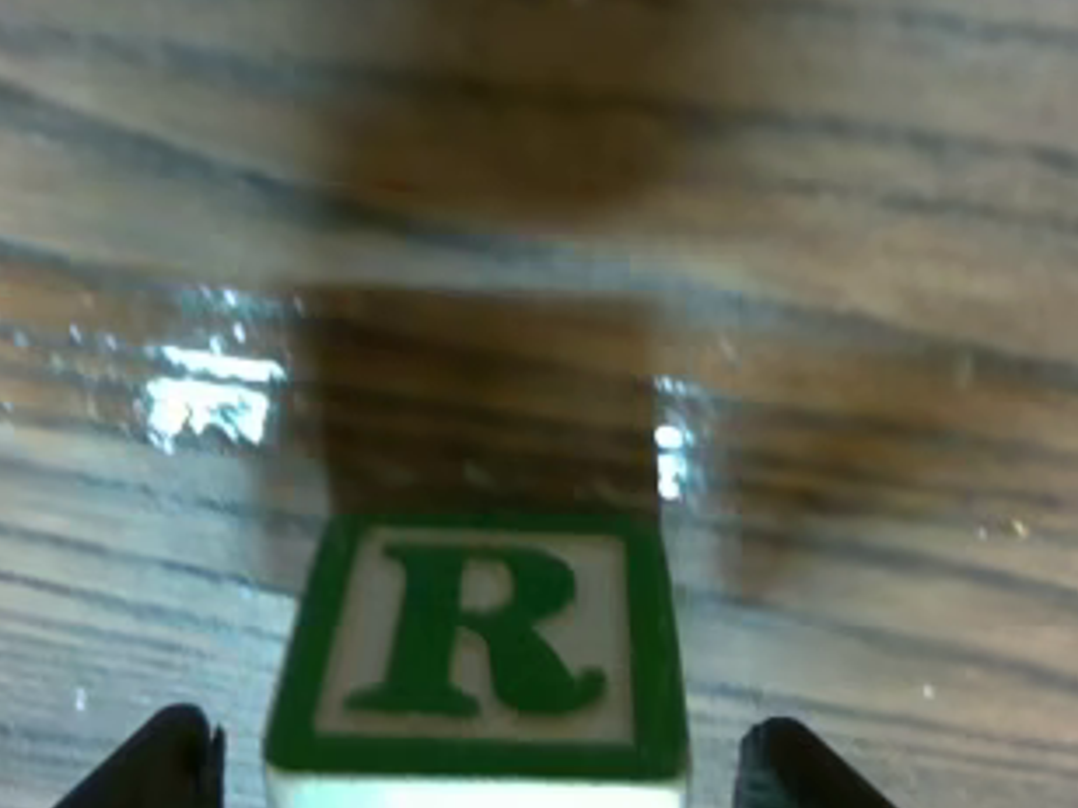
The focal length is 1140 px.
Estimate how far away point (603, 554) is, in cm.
9.7
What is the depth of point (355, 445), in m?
0.10
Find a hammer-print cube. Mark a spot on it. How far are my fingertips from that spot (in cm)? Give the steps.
Where the fingertips would meet: at (506, 772), depth ≈ 9.5 cm
Hammer-print cube: at (474, 722), depth ≈ 8.2 cm
Ahead = object depth − fingertip depth = 8.2 − 9.5 = -1.3 cm
Right of the fingertips ≈ -0.2 cm
Down from the fingertips ≈ -0.8 cm
Straight-line distance = √(ahead² + right² + down²) = √((-1.3)² + (-0.2)² + (-0.8)²) = 1.5 cm
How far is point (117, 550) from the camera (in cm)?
10.7
